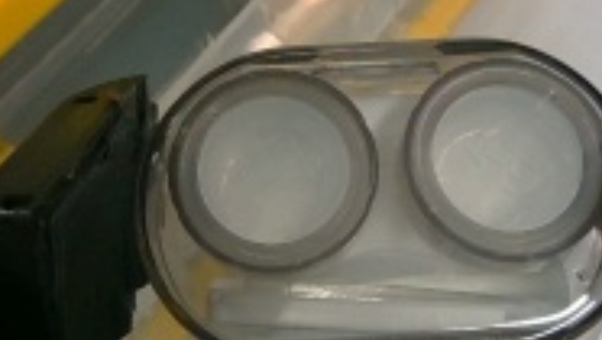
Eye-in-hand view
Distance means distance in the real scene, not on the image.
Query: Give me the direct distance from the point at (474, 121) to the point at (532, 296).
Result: 20mm.
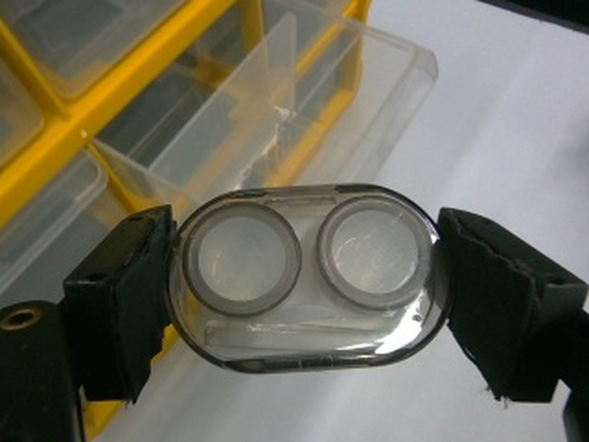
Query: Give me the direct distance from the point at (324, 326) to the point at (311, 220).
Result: 21mm.
